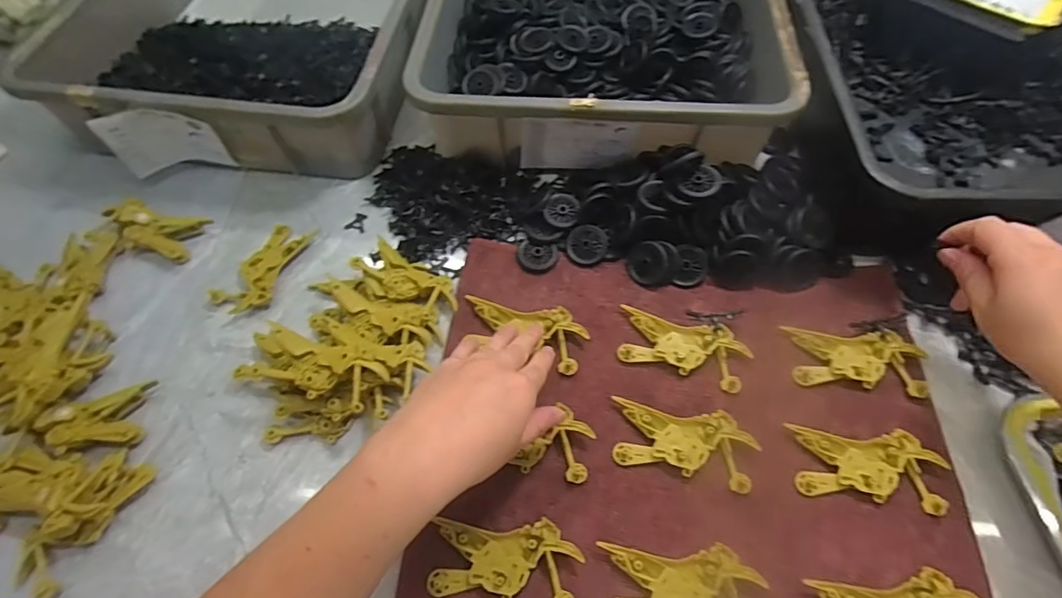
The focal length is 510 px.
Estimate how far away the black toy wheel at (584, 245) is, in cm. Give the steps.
Endpoints: (565, 245), (609, 245)
Real span ≈ 4.1 cm
Span in pixels = 609 - 565 = 44 px
Depth = focal length · real span / span in pixels = 510 · 4.1 / 44 = 47.5 cm
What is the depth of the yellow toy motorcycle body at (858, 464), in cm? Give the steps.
Endpoints: (798, 443), (951, 467)
Real span ≈ 11.2 cm
Span in pixels = √((951 - 798)² + (467 - 443)²) = 155 px
Depth = focal length · real span / span in pixels = 510 · 11.2 / 155 = 36.9 cm
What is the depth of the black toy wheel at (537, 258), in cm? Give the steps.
Endpoints: (516, 255), (559, 255)
Real span ≈ 4.0 cm
Span in pixels = 559 - 516 = 43 px
Depth = focal length · real span / span in pixels = 510 · 4.0 / 43 = 47.4 cm
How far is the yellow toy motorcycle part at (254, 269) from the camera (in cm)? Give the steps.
Endpoints: (230, 313), (313, 233)
Real span ≈ 10.5 cm
Span in pixels = √((313 - 230)² + (313 - 233)²) = 115 px
Depth = focal length · real span / span in pixels = 510 · 10.5 / 115 = 46.6 cm
